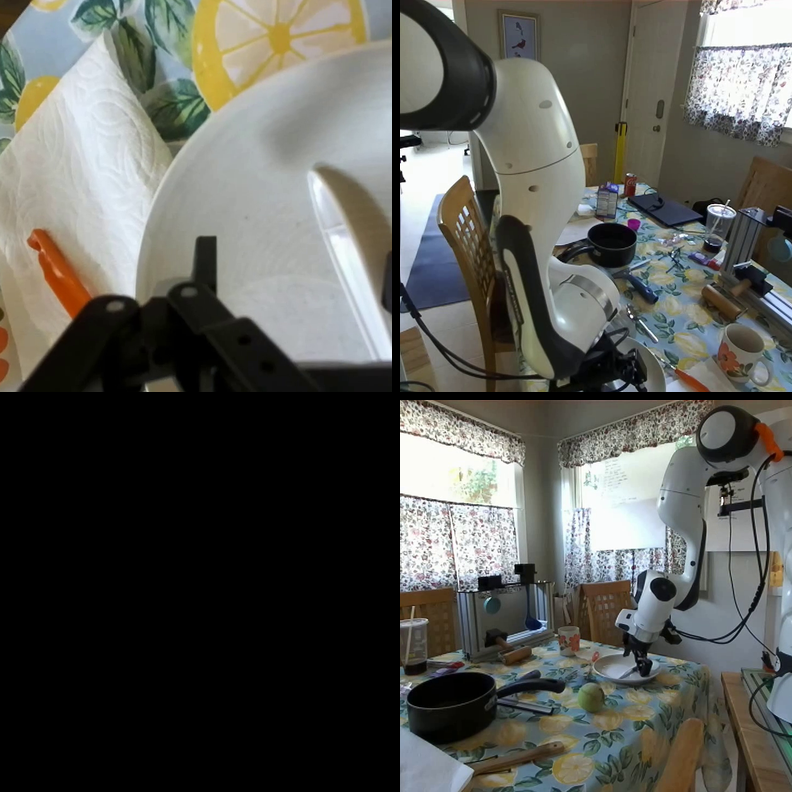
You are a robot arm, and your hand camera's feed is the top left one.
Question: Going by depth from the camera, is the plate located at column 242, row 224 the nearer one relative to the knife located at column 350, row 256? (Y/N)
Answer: N.

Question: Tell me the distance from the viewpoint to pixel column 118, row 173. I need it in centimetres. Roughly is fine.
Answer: 23 centimetres.

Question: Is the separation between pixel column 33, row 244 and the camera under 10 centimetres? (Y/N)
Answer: N.

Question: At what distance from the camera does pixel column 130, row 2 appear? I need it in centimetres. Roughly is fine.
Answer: 22 centimetres.

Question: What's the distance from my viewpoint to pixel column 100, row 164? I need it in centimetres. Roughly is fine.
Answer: 24 centimetres.

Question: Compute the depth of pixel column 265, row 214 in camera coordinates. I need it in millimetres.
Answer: 177 millimetres.

